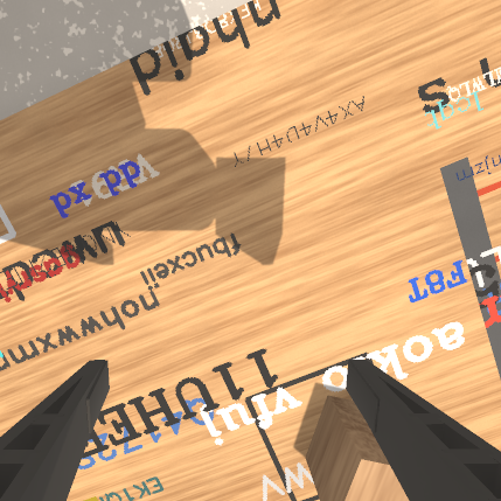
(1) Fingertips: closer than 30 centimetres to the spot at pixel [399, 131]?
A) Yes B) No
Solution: A)
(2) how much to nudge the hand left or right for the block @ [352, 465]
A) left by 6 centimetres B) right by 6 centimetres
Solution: B)
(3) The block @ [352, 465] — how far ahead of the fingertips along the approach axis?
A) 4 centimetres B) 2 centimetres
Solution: A)
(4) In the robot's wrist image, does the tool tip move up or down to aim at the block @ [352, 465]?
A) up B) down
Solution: B)
